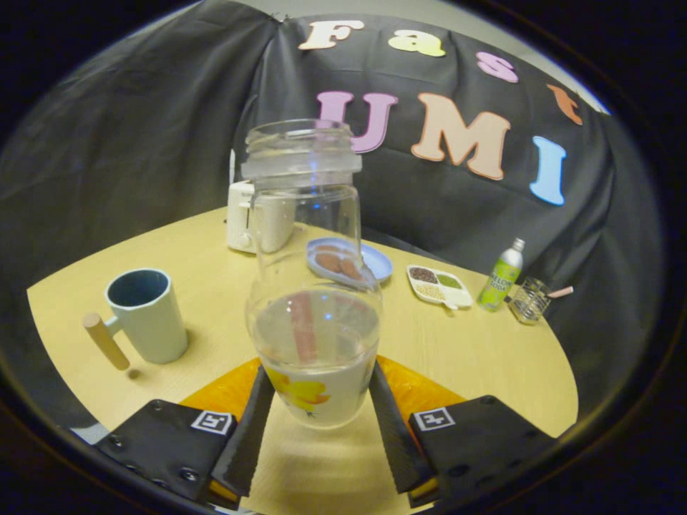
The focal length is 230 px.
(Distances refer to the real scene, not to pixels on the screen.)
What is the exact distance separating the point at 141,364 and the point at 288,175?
1.009 feet

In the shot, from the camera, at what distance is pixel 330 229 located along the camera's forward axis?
0.258 ft

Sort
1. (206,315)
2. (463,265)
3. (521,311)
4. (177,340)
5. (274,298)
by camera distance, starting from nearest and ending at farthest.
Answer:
1. (274,298)
2. (177,340)
3. (206,315)
4. (521,311)
5. (463,265)

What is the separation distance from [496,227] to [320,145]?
81.9 cm

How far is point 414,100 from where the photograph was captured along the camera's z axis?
60.1 centimetres

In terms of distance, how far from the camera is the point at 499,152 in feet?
1.88

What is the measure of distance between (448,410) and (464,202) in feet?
2.58

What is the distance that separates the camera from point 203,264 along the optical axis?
419mm

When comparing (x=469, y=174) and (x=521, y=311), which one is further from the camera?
(x=469, y=174)

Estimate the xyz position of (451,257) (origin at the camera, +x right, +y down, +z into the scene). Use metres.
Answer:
(0.396, -0.002, 0.798)

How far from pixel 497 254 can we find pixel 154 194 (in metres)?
1.19

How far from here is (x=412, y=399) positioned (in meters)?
0.09

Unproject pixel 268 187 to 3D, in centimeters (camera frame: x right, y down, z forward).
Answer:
(-2.5, -2.7, 7.2)

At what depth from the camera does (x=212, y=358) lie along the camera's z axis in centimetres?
22.3

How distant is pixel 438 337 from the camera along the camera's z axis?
336 millimetres

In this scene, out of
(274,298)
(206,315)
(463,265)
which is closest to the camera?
(274,298)

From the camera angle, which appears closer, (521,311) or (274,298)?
(274,298)

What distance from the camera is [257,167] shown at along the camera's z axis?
70mm

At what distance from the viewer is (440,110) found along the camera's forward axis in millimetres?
586

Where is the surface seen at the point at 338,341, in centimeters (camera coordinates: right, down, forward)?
(-0.1, 3.8, 8.8)

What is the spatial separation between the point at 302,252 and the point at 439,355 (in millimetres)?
315

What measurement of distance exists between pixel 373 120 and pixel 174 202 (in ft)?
2.57

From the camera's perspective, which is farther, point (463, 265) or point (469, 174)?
point (463, 265)
